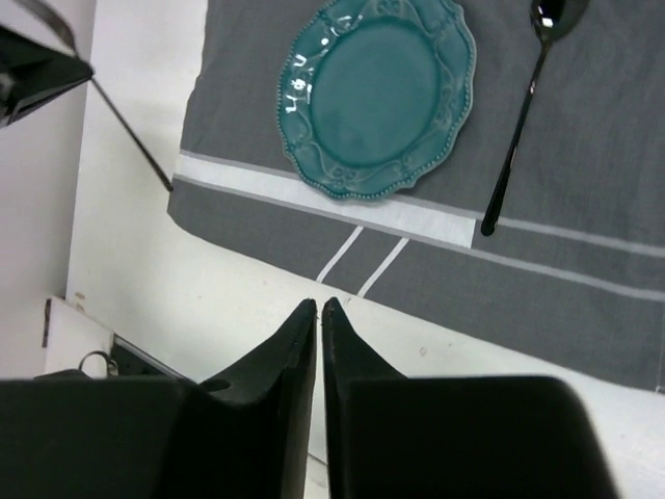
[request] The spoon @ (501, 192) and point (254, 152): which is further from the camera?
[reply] Point (254, 152).
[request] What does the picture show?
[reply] A teal plate and a dark spoon lie on a grey cloth with white stripes, seen from above past a black gripper.
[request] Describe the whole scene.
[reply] A grey cloth with pale stripes is spread on a white surface, with a scalloped teal plate and a dark, shiny spoon on it. Black gripper jaws fill the bottom of the view. At the upper left, another dark object with a thin rod reaches toward the cloth's edge.
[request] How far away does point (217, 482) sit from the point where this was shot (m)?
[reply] 0.038 meters.
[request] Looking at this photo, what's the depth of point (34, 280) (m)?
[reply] 0.708 meters.
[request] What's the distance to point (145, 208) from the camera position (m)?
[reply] 0.590 meters.
